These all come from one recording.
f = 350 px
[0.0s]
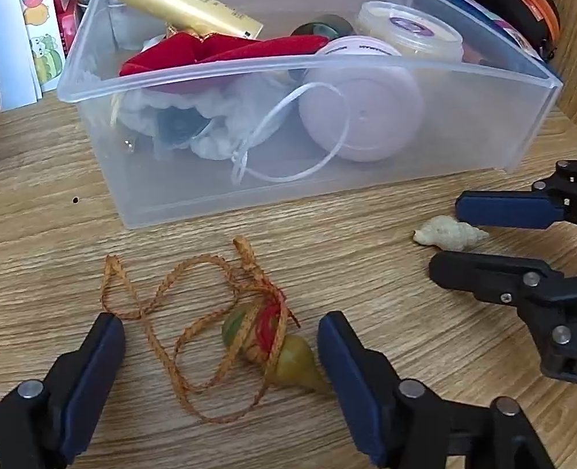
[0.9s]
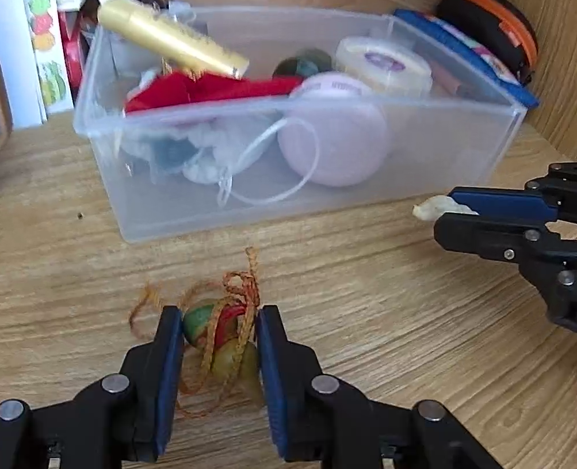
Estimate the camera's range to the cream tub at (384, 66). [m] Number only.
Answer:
0.204
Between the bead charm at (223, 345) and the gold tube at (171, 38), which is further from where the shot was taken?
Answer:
gold tube
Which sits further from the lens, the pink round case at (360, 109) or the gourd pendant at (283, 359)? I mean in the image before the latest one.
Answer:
pink round case
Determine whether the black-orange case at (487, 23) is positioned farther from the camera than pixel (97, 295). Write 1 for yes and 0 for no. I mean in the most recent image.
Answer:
1
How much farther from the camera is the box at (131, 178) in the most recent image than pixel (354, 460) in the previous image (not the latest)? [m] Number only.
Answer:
0.031
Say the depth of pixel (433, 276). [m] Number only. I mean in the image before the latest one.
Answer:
0.149
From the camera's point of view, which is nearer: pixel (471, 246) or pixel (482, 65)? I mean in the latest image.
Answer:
pixel (471, 246)
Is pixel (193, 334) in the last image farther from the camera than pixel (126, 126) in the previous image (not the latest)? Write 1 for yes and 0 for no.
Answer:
1
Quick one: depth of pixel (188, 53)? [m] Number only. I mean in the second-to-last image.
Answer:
0.130
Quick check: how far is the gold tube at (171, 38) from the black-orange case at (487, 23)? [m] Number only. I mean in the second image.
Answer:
0.383
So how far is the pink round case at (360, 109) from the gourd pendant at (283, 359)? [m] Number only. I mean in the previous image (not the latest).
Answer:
0.096
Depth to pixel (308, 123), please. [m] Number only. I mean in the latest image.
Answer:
0.144
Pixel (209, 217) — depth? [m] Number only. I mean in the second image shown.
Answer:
0.171
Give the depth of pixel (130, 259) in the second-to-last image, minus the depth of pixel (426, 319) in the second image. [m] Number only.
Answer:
-0.032
